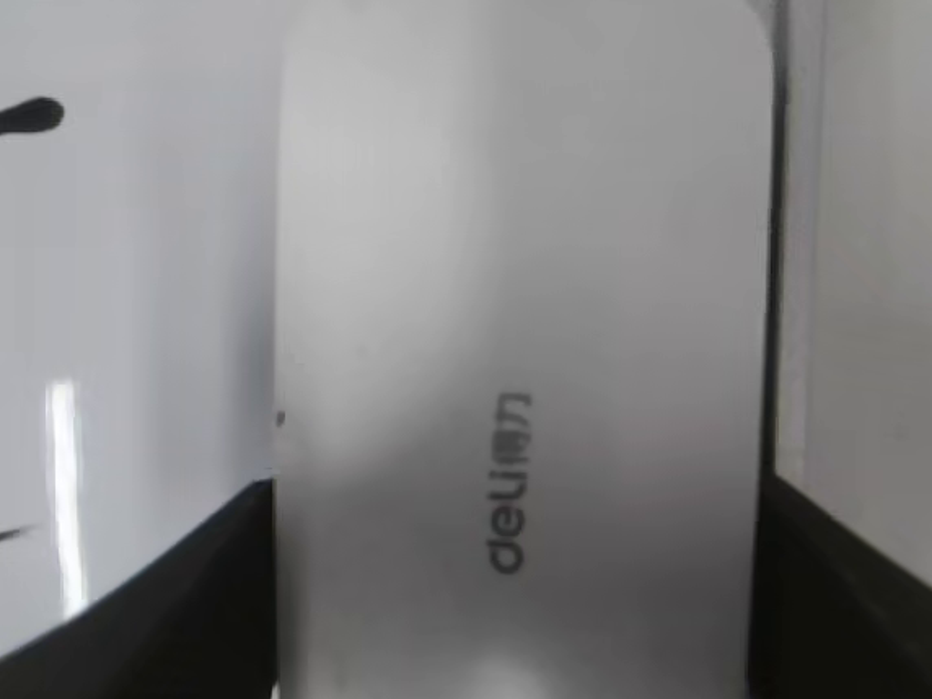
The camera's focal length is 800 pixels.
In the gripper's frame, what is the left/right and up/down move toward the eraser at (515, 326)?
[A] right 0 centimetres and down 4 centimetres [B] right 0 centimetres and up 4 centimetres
[B] right 0 centimetres and up 4 centimetres
